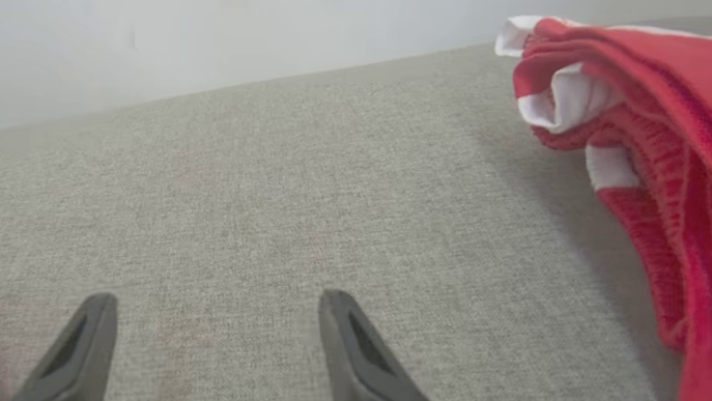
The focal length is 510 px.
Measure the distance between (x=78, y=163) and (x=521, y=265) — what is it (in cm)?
19.6

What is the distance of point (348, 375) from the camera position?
8.6 centimetres

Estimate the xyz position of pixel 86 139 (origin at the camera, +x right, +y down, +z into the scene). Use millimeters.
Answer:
(-140, -34, 251)

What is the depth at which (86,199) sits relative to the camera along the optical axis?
0.200m

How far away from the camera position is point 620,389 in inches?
5.34

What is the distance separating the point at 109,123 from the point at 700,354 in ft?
0.857

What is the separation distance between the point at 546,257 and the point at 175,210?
0.420ft

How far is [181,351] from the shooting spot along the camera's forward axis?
0.139 metres

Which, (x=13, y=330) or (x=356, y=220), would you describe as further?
(x=356, y=220)

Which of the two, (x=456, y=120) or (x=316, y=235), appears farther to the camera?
(x=456, y=120)

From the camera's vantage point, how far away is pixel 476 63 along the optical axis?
294 millimetres

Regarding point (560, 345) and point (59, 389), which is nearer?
point (59, 389)

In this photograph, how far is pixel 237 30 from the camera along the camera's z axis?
0.419m

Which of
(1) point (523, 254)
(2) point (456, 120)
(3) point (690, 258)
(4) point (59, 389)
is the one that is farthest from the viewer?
(2) point (456, 120)

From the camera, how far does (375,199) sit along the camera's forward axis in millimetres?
195

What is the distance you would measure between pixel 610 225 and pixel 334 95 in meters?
0.143

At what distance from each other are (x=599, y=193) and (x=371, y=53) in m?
0.280

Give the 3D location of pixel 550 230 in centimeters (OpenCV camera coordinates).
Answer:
(6.0, 1.0, 18.1)

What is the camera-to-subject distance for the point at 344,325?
95mm

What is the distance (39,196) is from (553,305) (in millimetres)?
202

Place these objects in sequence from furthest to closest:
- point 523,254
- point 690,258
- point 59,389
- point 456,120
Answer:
point 456,120 > point 523,254 > point 690,258 > point 59,389

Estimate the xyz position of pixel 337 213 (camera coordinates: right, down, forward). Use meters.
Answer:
(-0.007, 0.005, 0.189)

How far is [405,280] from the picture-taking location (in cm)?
16.3
